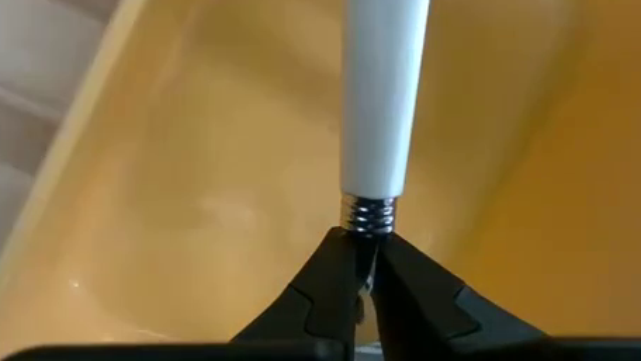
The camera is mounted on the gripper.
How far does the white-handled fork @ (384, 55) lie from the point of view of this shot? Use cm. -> That's 8.1 centimetres.
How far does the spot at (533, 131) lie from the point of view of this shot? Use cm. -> That's 16.2 centimetres.
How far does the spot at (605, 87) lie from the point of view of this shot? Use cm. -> That's 14.5 centimetres.
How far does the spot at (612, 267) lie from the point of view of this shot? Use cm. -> That's 12.5 centimetres.
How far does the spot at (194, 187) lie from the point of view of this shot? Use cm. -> That's 13.5 centimetres.
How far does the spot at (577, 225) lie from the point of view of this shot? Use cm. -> That's 13.8 centimetres.
